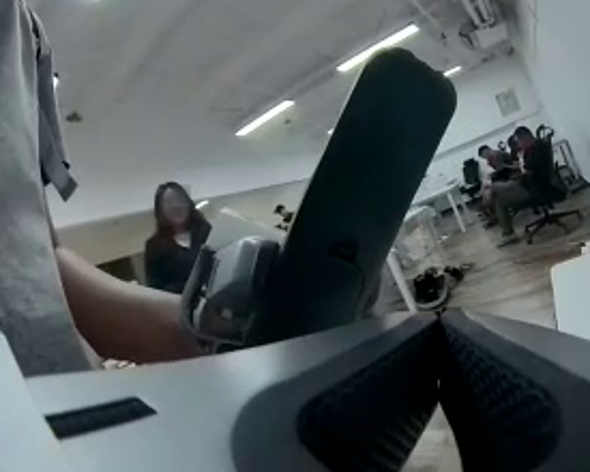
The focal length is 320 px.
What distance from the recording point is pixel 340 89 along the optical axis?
4603 millimetres

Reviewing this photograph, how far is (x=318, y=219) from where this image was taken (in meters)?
0.14

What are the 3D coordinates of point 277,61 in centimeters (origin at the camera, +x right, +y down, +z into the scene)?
(-35.7, -222.3, 405.4)

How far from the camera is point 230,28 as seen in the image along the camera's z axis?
10.771ft

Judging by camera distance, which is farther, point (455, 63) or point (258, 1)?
point (455, 63)

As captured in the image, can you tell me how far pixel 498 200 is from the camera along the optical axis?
9.595 ft

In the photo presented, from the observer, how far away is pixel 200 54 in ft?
11.79

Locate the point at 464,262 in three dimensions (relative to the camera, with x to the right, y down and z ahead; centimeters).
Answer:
(176.4, 36.0, 324.2)

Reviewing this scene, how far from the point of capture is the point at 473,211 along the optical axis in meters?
4.40

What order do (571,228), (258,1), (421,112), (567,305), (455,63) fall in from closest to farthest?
(421,112), (567,305), (571,228), (258,1), (455,63)

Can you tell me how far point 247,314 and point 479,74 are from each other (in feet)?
17.70

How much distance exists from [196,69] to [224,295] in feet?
14.23

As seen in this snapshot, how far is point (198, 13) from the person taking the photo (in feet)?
9.79

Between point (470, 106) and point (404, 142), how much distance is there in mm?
5207

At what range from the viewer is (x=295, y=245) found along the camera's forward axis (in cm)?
14.1

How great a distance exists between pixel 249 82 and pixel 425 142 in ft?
15.67

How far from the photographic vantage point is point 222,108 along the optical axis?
484.9 centimetres

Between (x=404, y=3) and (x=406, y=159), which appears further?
(x=404, y=3)

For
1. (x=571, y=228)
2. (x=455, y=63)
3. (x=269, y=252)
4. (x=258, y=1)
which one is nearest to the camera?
(x=269, y=252)

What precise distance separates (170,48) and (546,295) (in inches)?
165.77

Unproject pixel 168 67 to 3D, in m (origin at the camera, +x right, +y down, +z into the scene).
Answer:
(-1.584, -1.809, 3.667)

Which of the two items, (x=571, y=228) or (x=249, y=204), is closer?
(x=571, y=228)

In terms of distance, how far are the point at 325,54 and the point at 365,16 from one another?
835 millimetres
